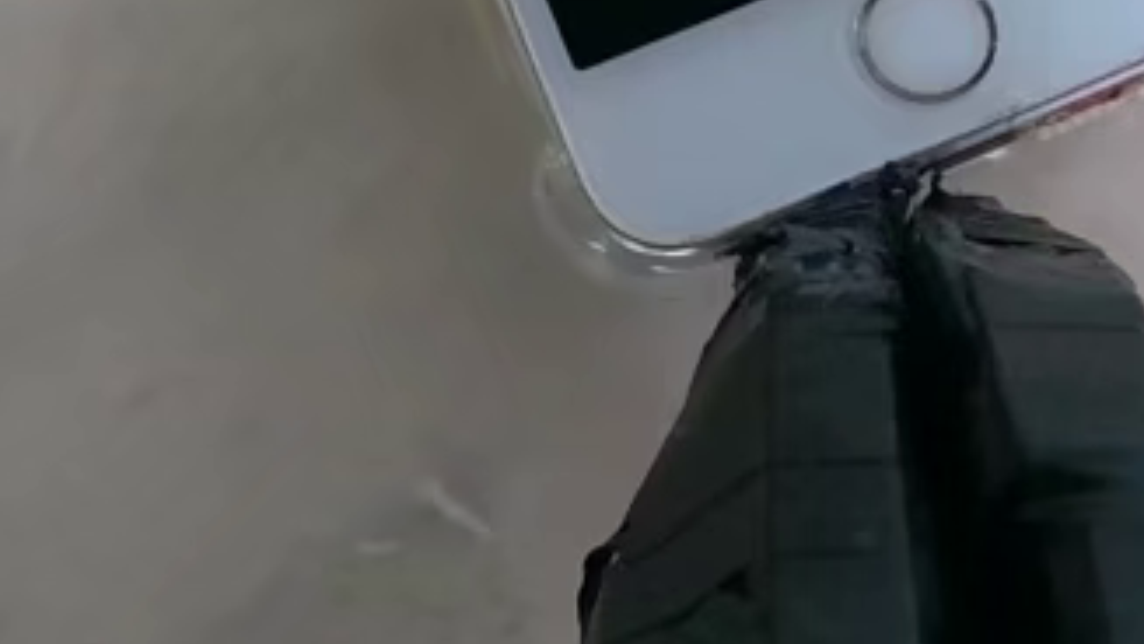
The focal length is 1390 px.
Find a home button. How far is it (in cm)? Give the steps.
Location: (925, 33)
Opposite edges: (858, 36), (995, 36)
Size in the image = 995 - 858 = 137 px
Real size ≈ 1.0 cm
Depth = focal length · real size / size in the image = 1390 · 1.0 / 137 = 10.1 cm
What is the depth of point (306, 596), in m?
0.104
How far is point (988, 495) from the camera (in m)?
0.066
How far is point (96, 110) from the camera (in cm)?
11.1
